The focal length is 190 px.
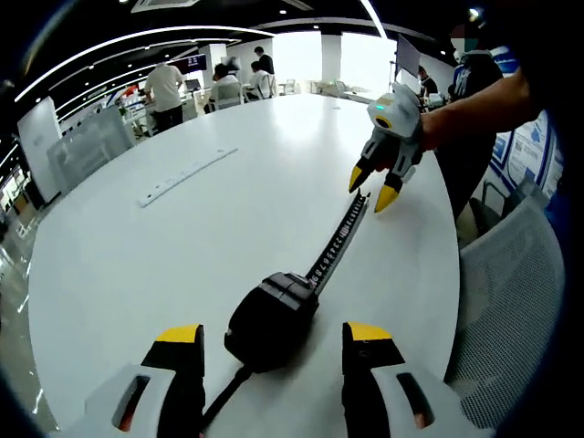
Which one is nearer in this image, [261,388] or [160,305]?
[261,388]

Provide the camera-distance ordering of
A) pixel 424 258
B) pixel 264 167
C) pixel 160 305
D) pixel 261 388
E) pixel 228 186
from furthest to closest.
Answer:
pixel 264 167 → pixel 228 186 → pixel 424 258 → pixel 160 305 → pixel 261 388

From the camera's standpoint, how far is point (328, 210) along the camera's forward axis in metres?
0.305

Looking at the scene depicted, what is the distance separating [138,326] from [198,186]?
0.281 metres

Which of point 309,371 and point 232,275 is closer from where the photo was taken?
point 309,371

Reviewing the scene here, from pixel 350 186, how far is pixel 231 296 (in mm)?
256

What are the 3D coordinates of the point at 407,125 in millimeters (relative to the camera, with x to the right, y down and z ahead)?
(172, -144, 196)

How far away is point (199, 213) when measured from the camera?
0.303 m

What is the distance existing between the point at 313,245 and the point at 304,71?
17.528 feet

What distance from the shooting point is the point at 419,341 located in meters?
0.154

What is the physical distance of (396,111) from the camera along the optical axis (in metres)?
0.195

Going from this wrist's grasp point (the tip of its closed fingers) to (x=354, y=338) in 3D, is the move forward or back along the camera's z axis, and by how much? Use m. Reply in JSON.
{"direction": "back", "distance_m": 0.030}

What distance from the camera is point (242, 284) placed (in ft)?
0.710

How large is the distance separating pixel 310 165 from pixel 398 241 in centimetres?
25.1

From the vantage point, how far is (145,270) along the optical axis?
0.221m

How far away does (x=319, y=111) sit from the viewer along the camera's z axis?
2.835ft

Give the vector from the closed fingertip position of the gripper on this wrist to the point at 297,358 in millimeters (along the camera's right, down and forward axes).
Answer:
(12, 66, 43)

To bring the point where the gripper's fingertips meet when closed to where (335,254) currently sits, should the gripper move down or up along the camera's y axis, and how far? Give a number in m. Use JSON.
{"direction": "up", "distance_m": 0.027}

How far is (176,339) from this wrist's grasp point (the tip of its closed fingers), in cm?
6.9

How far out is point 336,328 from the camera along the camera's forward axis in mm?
179

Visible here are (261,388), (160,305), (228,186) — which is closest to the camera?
(261,388)

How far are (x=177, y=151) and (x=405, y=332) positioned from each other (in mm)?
690

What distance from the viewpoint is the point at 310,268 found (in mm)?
231

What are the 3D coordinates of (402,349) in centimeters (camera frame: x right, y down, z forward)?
(13.3, 13.1, 15.2)

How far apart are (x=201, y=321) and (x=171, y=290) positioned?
6.0 centimetres

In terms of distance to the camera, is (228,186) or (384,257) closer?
(384,257)

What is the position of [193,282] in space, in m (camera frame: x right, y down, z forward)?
(-0.108, 0.064, 0.215)
